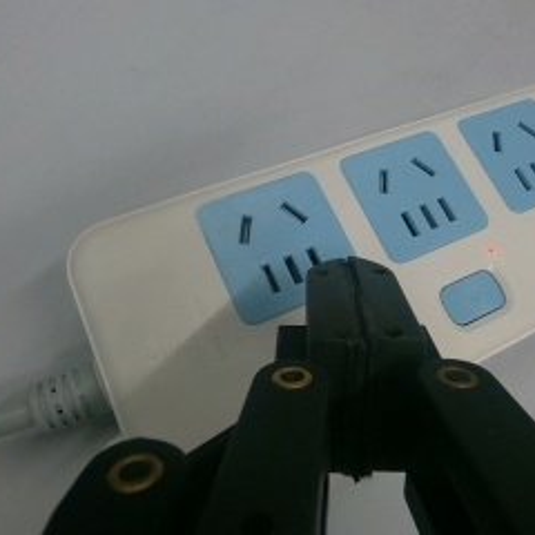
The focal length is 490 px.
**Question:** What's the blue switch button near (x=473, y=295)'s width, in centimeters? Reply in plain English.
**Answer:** The span of the blue switch button near (x=473, y=295) from edge to edge is 1.1cm.

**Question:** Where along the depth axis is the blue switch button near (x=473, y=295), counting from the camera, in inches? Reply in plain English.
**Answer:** From where the picture was taken, the blue switch button near (x=473, y=295) is about 5.1in away.

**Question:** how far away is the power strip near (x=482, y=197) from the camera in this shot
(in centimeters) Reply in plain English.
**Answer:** The distance from the camera to the power strip near (x=482, y=197) is 14.1cm.

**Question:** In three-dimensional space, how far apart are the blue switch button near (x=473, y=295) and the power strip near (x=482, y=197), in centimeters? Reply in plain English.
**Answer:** The distance of the blue switch button near (x=473, y=295) from the power strip near (x=482, y=197) is about 3.1cm.

